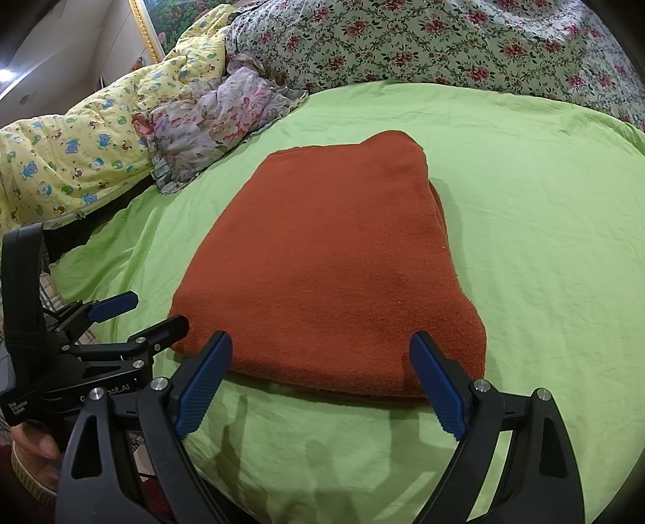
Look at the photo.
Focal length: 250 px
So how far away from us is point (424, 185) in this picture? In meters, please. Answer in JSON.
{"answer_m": 0.186}
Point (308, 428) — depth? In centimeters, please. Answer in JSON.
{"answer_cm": 13.3}
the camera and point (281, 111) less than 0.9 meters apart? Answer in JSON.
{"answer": true}
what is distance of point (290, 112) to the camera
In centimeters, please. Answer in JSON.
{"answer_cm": 52.3}
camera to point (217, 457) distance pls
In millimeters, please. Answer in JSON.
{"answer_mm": 126}
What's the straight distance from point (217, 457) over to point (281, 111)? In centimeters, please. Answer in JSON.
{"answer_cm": 66.5}
